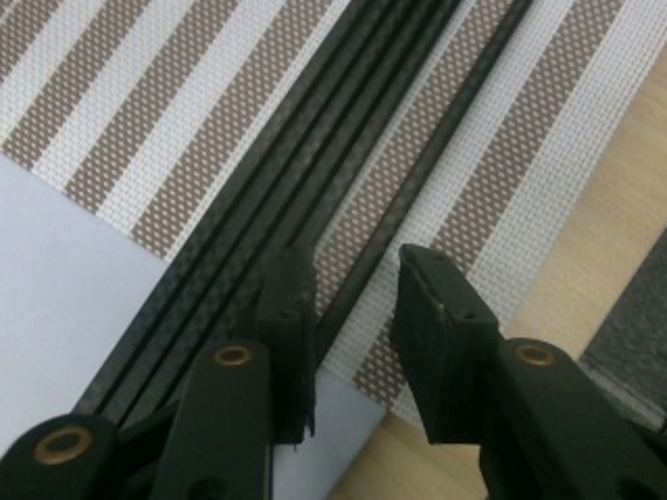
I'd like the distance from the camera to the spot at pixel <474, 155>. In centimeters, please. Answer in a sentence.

I'd say 12 centimeters.

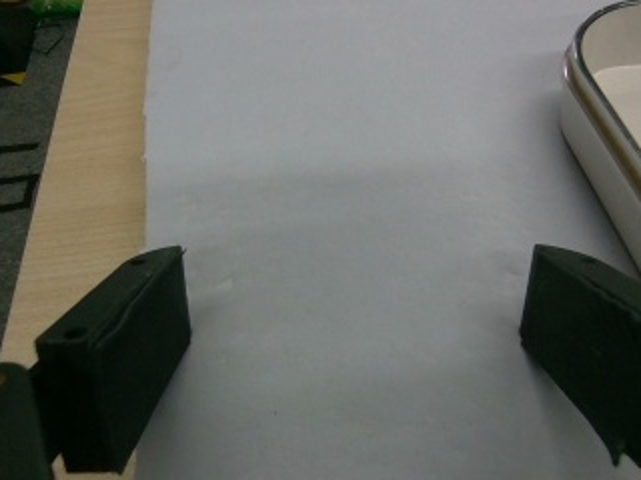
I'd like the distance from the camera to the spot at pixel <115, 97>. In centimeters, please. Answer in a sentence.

I'd say 17 centimeters.

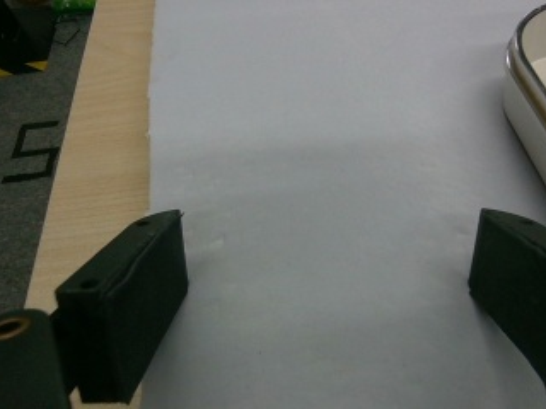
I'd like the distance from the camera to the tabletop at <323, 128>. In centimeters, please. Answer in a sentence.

I'd say 14 centimeters.

